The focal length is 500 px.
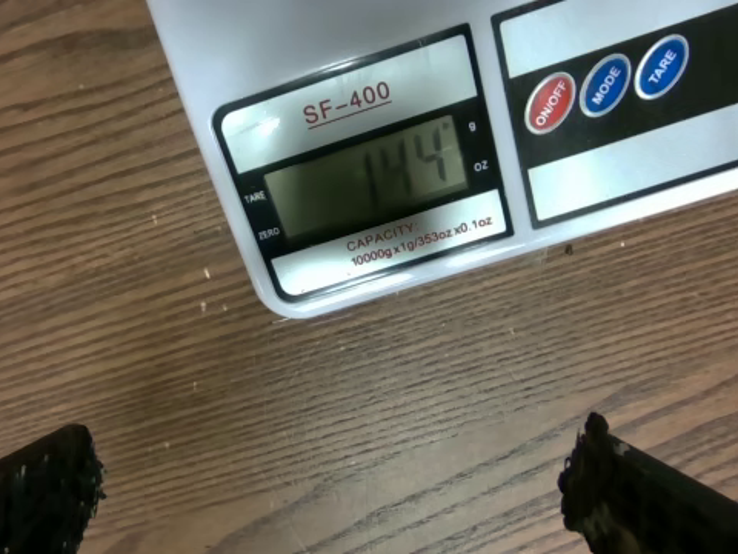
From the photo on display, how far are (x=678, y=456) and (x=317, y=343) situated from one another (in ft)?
0.42

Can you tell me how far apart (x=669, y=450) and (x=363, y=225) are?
131 millimetres

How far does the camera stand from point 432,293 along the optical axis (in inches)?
6.27

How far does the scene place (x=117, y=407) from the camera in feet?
0.53

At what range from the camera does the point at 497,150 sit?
0.13m

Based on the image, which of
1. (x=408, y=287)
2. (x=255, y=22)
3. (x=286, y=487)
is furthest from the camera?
(x=286, y=487)

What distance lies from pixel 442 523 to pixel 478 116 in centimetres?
13.6

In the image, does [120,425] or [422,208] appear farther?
[120,425]

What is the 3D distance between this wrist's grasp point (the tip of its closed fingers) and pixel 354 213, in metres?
0.07

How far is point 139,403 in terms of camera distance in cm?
16.3

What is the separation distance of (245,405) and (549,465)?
10.5cm

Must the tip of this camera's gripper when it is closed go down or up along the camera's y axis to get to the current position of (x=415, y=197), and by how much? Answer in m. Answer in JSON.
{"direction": "up", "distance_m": 0.055}

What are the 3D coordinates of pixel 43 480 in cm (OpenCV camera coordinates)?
(-5.2, 3.3, 7.7)

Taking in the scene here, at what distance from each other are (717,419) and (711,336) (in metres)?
0.03

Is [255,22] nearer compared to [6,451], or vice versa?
[255,22]

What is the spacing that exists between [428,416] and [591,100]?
0.11m

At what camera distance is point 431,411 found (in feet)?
0.55

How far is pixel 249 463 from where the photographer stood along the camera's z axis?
169mm

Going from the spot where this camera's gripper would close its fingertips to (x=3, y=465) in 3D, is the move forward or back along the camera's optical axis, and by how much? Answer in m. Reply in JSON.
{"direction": "back", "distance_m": 0.024}

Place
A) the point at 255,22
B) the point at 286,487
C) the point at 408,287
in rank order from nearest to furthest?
the point at 255,22 < the point at 408,287 < the point at 286,487

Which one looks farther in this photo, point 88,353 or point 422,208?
point 88,353

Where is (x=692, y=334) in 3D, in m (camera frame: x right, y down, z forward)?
(0.104, 0.019, 0.165)

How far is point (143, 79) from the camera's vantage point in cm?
14.3

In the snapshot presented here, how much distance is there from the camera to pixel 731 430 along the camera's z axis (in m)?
0.17

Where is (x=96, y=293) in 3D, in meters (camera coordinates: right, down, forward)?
(-0.087, 0.005, 0.155)

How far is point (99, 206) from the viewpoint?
0.15 meters

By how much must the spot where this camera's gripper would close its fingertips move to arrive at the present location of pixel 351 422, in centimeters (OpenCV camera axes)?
(0.0, 1.5, 7.2)
